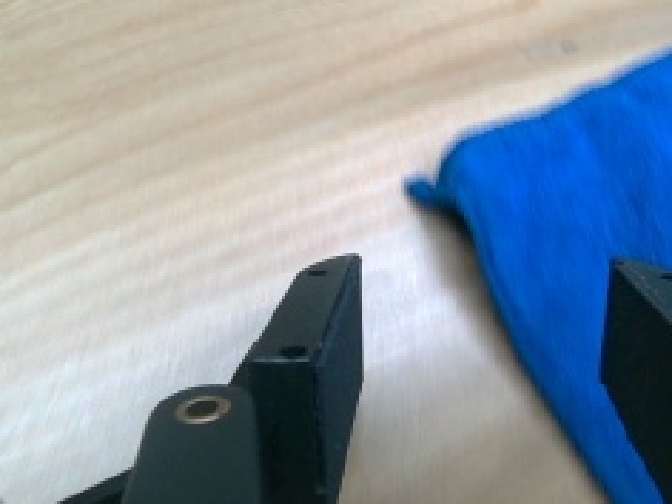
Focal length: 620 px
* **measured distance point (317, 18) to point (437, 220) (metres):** 0.071
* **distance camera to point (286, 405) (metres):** 0.072
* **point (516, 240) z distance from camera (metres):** 0.135
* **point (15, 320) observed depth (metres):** 0.126
